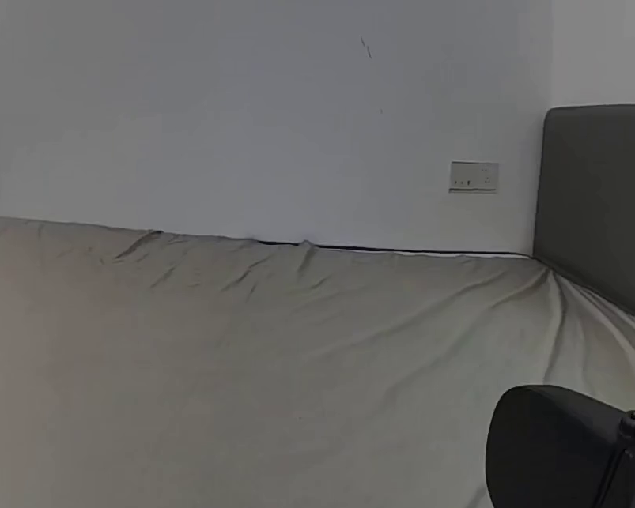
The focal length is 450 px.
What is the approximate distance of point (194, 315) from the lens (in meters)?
0.90

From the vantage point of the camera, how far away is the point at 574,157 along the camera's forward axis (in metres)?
1.20

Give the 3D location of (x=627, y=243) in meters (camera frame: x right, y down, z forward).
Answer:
(0.776, 0.012, 0.975)

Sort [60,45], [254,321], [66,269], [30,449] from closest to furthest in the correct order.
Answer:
[30,449], [254,321], [66,269], [60,45]

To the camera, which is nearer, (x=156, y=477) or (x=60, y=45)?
(x=156, y=477)

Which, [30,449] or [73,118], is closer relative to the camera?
[30,449]

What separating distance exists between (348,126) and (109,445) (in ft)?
3.72

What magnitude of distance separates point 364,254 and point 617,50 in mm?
963

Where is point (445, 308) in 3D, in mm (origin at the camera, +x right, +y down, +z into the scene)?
(295, 131, 1023)

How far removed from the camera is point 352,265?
129.0 cm

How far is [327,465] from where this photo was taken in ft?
1.75

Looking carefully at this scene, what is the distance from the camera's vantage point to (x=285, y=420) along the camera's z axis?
0.61 meters

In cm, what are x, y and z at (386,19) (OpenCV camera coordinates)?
(23.8, -71.9, 127.2)

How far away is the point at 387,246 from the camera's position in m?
1.49

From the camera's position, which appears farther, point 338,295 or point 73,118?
point 73,118

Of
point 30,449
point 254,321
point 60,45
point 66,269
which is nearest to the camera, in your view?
point 30,449

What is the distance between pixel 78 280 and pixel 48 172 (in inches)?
24.18

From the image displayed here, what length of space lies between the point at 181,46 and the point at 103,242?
663 mm

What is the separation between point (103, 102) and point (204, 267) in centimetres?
65.8

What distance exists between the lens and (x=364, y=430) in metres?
0.61

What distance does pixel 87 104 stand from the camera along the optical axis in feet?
4.18

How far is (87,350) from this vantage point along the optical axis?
0.70 metres

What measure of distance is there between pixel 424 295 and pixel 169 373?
654 mm
